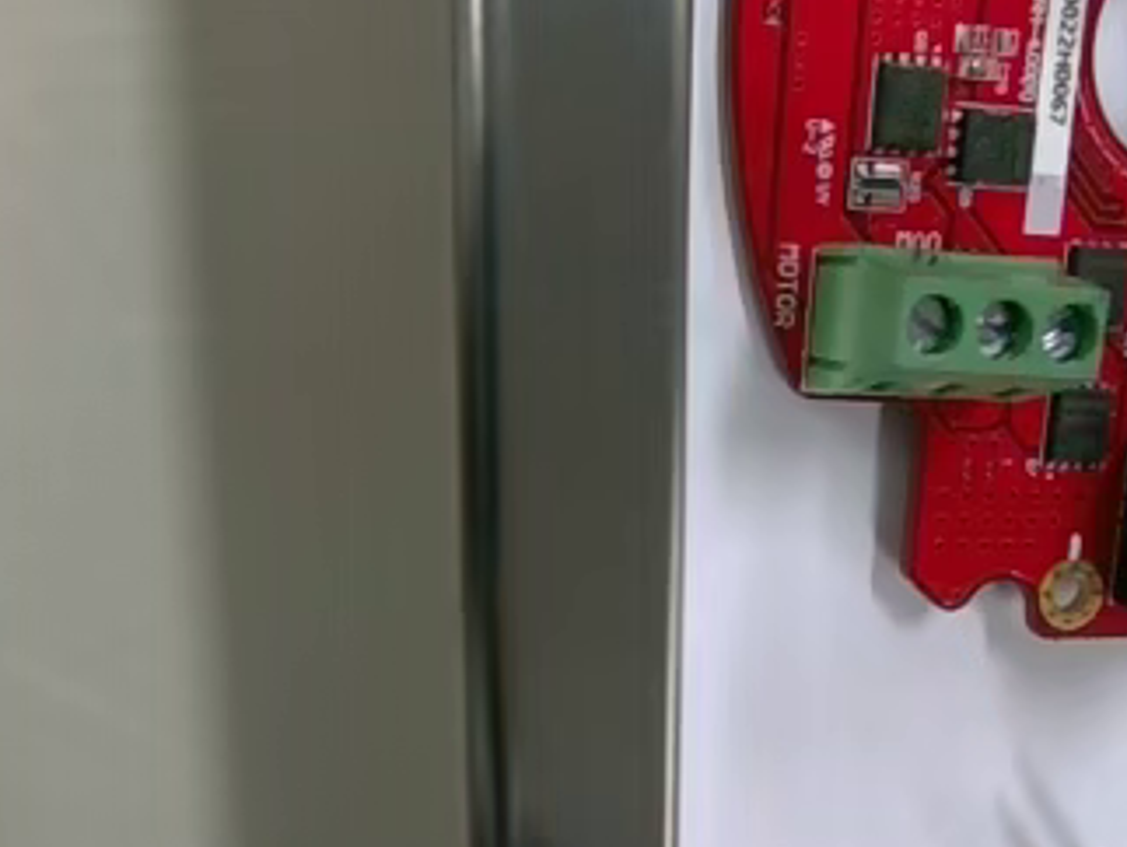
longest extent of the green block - 30 millimeters
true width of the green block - 13 millimeters
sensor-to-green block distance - 131 millimeters
